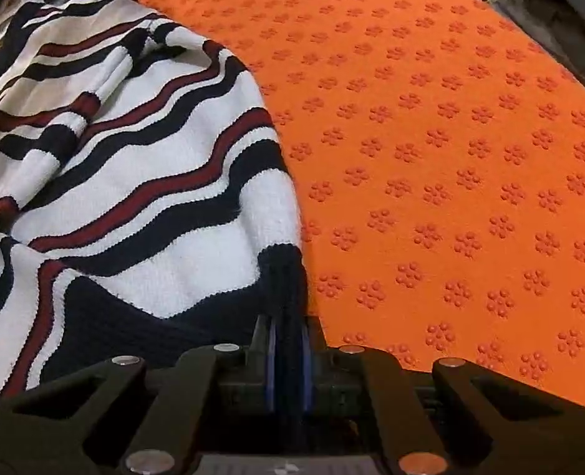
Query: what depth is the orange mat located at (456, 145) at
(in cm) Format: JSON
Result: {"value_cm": 21.1}
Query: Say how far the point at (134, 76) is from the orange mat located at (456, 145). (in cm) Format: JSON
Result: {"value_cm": 22.6}
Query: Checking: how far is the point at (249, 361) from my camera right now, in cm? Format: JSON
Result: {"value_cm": 9.6}
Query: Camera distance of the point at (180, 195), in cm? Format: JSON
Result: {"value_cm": 23.0}
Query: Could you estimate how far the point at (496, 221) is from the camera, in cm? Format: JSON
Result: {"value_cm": 18.5}
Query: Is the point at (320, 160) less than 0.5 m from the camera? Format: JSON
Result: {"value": true}
